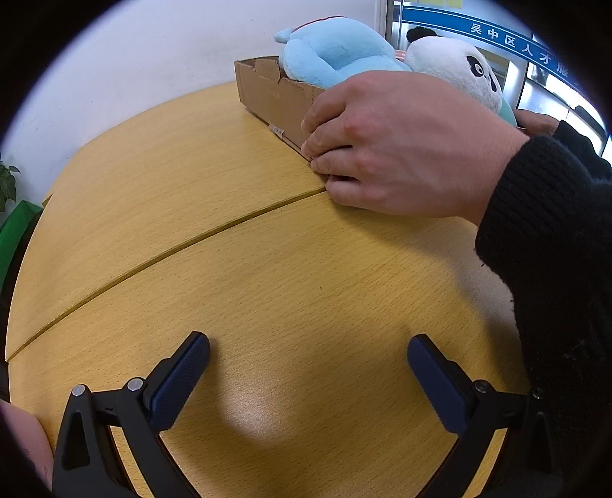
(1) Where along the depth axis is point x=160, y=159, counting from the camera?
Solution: ~24.9 cm
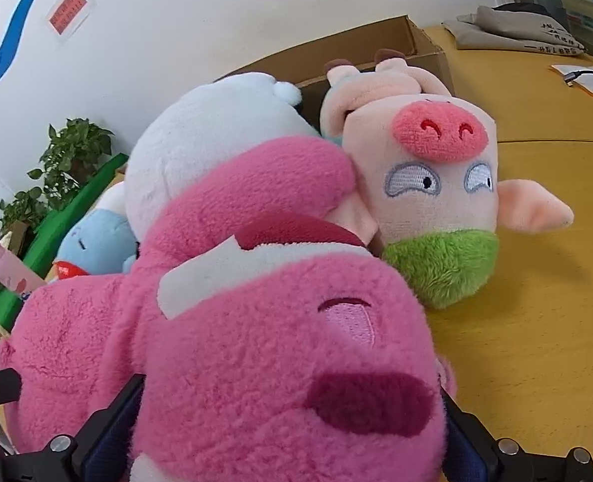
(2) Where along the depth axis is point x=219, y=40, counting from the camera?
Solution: ~87.5 cm
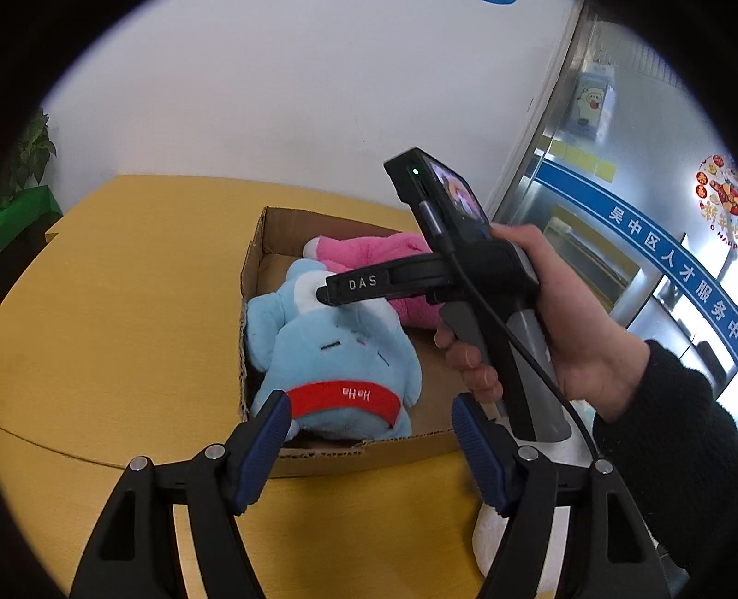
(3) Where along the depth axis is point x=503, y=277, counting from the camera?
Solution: ~13.4 cm
